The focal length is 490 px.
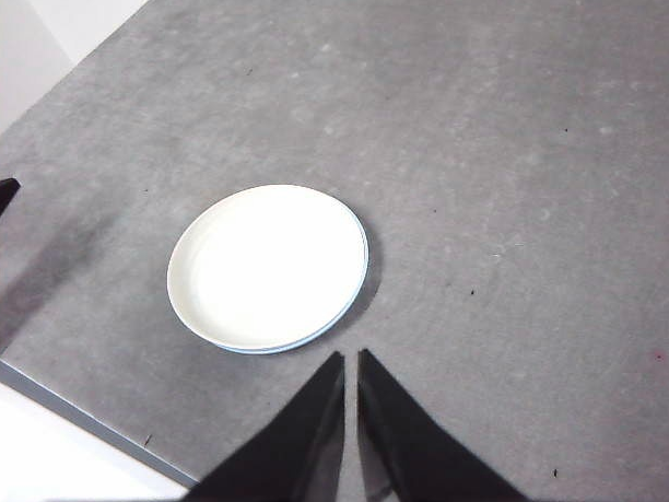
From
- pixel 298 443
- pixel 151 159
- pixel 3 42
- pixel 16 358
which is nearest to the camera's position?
pixel 298 443

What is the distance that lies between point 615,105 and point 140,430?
0.610 metres

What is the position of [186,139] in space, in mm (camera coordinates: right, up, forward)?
(-202, 152, 680)

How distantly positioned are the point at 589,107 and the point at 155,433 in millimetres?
578

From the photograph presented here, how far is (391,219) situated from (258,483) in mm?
476

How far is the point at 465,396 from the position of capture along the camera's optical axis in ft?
1.367

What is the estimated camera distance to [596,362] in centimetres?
41.0

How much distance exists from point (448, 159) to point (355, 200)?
0.119m

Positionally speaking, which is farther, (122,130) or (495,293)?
(122,130)

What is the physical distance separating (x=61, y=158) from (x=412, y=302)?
54.8 centimetres

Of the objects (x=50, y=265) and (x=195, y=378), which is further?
(x=50, y=265)

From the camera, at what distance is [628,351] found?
1.342 ft

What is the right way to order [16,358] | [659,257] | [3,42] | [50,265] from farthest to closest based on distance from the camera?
1. [3,42]
2. [50,265]
3. [16,358]
4. [659,257]

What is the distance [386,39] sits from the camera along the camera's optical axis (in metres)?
0.716

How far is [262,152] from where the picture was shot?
2.087 feet

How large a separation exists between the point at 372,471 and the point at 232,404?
1.252 ft

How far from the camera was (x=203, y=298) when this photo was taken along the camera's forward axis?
51.6 centimetres

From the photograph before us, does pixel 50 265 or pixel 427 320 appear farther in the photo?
pixel 50 265

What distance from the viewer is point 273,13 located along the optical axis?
815 mm

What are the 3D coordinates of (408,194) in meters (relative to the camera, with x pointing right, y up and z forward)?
(0.083, 0.064, 0.551)

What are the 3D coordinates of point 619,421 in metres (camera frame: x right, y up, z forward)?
(0.223, -0.134, 0.382)

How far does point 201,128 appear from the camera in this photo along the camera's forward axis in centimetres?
68.7

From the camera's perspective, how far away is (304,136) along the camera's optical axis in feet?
2.093
